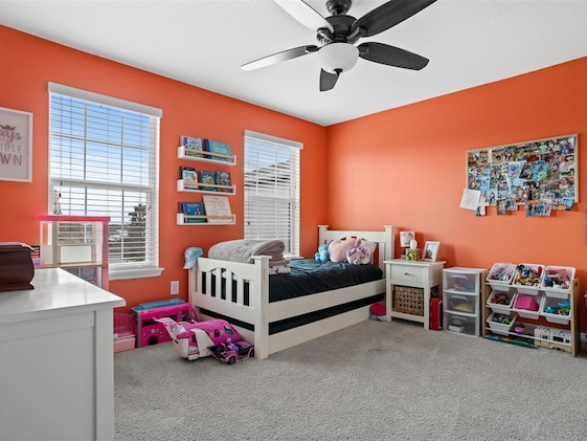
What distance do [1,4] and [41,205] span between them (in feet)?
4.36

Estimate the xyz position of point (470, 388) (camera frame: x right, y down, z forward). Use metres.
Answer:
(1.11, 1.05, 2.29)

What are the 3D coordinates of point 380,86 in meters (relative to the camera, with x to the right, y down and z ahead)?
(0.86, -1.34, 3.63)

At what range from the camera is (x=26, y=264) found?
1.07 m

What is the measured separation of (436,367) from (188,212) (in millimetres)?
2476

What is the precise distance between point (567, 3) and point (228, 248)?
2948 millimetres

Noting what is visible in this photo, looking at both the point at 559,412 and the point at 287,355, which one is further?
the point at 287,355

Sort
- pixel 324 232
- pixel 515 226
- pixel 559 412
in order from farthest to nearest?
pixel 324 232
pixel 515 226
pixel 559 412

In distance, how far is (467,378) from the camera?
2436mm

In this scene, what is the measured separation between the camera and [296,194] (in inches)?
185

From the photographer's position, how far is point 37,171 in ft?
8.62

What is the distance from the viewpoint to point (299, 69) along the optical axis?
3.20 metres

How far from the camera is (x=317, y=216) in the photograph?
4957mm

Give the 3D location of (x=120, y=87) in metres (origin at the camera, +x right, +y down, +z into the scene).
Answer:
(-1.49, -1.14, 3.06)

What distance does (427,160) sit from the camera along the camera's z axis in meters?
4.07

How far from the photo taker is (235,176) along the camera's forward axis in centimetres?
395

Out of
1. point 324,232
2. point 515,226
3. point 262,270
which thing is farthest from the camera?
point 324,232

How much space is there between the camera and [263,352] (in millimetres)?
2733

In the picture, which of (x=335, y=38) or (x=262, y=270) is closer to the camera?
(x=335, y=38)

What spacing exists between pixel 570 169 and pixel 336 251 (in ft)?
7.65

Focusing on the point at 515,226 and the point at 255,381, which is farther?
the point at 515,226

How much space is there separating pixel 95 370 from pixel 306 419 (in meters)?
1.35

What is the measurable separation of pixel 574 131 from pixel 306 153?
279 cm
